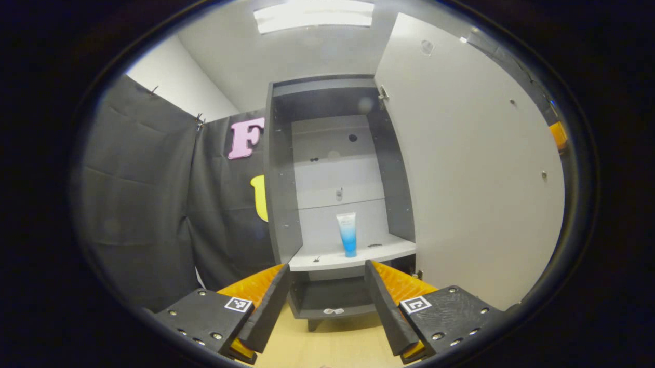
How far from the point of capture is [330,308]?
375 millimetres

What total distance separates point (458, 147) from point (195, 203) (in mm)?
1305

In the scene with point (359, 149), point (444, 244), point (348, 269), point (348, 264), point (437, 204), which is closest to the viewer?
point (444, 244)

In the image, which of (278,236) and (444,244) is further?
(278,236)

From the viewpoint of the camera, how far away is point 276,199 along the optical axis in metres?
0.414

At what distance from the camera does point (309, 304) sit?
1.311 ft

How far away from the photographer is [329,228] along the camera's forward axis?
65.5 centimetres

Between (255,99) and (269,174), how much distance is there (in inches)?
106.63

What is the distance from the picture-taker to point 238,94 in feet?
6.662

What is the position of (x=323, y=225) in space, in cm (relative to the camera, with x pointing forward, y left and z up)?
(65.9, 1.7, -19.1)

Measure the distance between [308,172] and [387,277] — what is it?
0.635 metres

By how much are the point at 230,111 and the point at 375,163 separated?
267.8cm

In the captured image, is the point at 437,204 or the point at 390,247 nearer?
the point at 437,204

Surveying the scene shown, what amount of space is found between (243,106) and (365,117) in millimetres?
2636

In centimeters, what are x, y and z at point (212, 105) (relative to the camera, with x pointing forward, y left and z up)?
(165.0, 160.0, 125.9)

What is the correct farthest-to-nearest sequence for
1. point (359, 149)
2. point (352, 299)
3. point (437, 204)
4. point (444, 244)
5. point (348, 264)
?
1. point (359, 149)
2. point (352, 299)
3. point (348, 264)
4. point (437, 204)
5. point (444, 244)

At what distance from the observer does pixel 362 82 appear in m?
0.468

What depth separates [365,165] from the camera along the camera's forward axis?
709 millimetres

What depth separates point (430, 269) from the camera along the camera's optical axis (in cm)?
27.5

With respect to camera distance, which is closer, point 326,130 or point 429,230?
point 429,230

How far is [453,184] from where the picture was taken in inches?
8.92

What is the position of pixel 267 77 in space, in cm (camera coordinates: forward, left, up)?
(181.9, 86.1, 175.5)

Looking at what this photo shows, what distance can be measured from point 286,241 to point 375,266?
36.0 centimetres
